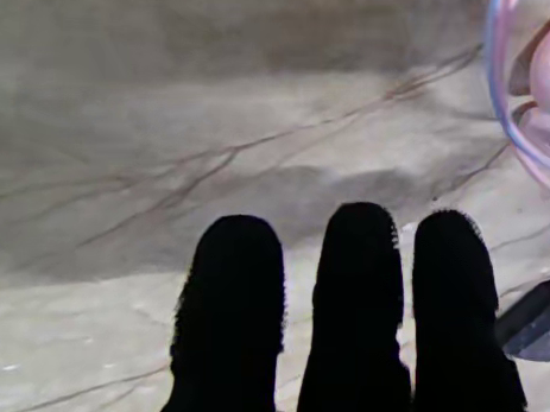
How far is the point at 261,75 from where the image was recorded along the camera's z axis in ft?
0.455

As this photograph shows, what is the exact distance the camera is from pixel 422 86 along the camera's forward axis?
147 mm

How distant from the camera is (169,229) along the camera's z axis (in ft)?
0.604

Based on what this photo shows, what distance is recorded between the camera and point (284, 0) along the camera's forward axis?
122 millimetres

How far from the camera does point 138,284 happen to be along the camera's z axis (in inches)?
8.13

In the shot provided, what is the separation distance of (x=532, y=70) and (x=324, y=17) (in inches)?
2.14

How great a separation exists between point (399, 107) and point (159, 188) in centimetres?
6.0

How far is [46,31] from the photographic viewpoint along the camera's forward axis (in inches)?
4.90

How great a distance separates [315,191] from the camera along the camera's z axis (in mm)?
178

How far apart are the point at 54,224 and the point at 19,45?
0.058m

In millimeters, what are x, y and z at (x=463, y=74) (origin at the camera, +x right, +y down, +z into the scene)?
(43, -30, 144)

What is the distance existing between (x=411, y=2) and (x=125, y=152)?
7.0cm

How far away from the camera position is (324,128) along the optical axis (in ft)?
0.512

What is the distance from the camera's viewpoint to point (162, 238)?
187 millimetres

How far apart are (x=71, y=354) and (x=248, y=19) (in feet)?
0.486

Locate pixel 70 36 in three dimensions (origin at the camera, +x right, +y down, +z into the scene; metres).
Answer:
(-0.034, -0.030, 0.125)

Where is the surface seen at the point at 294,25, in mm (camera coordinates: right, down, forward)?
(4, -35, 128)
